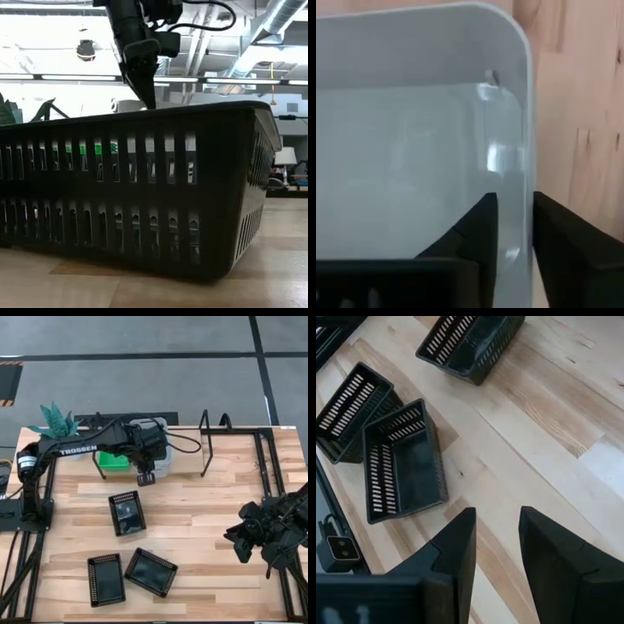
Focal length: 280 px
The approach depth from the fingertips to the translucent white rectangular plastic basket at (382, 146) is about 4.7 inches.
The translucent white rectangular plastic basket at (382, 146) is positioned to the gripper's left.
